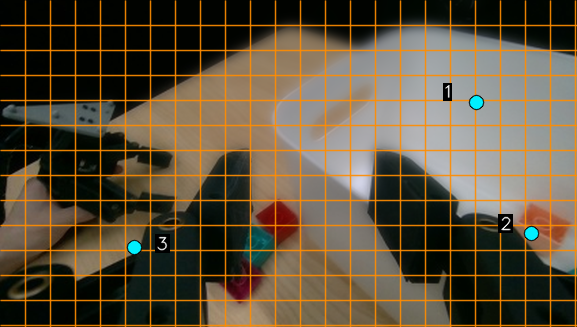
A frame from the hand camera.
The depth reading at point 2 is 23.9 cm.
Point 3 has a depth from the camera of 32.7 cm.
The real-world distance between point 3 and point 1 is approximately 37.5 cm.
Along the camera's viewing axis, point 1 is 25.9 cm out.
